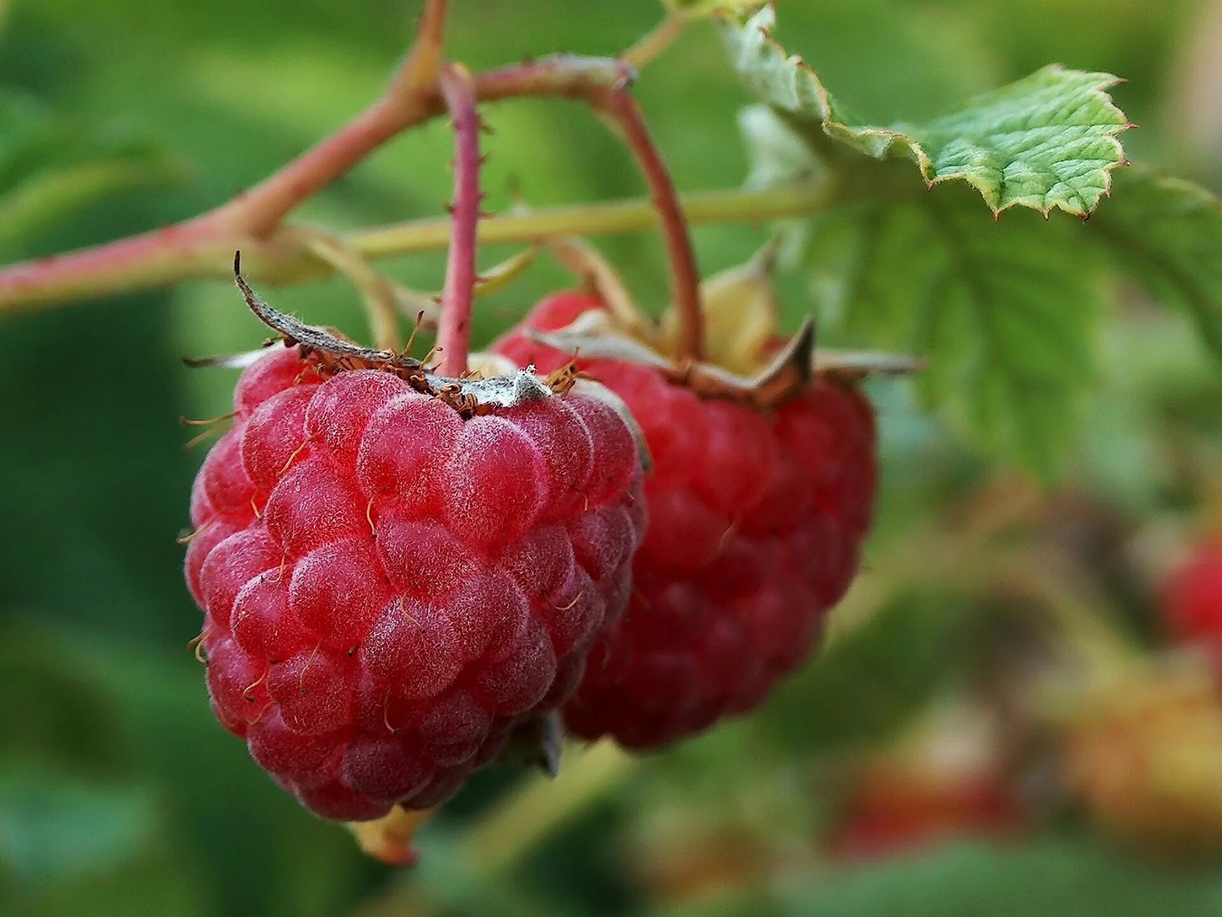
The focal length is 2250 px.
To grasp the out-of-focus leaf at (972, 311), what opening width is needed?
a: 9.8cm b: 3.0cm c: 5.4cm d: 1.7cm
d
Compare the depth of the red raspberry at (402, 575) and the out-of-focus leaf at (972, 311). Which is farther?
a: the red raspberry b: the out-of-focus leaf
b
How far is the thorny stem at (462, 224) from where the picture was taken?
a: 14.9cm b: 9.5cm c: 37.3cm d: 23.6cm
b
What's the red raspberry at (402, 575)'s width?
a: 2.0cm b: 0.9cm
a
